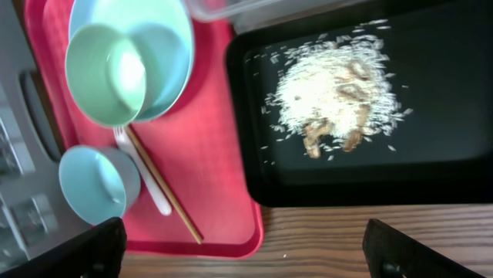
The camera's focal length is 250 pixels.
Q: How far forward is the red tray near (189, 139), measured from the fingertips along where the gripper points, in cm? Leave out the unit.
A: 23.2
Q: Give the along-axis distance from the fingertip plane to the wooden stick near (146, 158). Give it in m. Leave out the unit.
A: 0.241
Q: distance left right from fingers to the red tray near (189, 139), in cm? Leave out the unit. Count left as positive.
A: 7.5
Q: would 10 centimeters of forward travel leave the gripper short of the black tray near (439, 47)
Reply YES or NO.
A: YES.
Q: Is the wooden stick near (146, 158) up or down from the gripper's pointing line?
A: down
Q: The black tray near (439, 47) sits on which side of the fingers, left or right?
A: right
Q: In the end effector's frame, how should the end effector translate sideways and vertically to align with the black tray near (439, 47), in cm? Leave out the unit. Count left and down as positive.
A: -18.2, -5.2
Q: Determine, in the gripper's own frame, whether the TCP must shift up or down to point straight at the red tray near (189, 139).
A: down
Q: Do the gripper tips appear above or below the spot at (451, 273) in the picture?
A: Above.
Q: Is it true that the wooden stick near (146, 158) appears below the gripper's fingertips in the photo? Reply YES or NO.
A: NO.
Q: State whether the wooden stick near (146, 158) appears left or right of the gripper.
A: left
